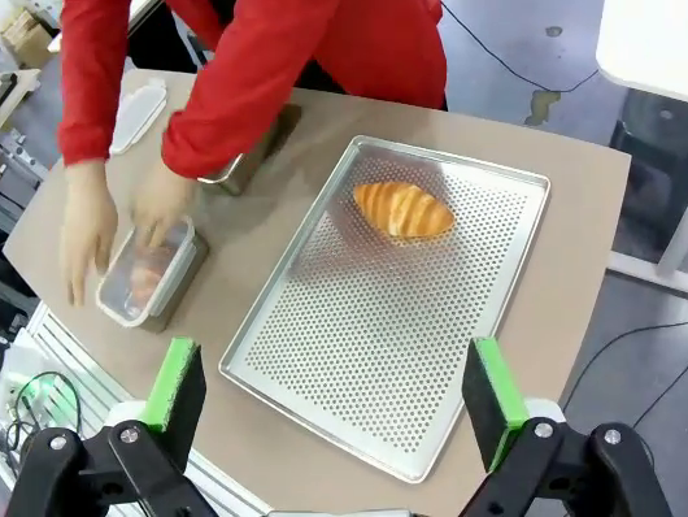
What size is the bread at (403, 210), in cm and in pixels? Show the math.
Real span ≈ 11.7 cm
Edges: (361, 210), (449, 210)
Span in pixels = 449 − 361 = 88 px
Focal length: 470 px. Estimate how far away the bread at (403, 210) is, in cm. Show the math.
Distance from the camera = focal length × real span ÷ span in pixels = 470 × 11.7 ÷ 88 = 62.5 cm
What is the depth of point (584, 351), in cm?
118.8
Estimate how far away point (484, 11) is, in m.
2.09
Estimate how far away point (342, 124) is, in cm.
76.4
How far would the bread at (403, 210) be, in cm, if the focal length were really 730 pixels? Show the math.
Distance from the camera = focal length × real span ÷ span in pixels = 730 × 11.7 ÷ 88 = 97.1 cm
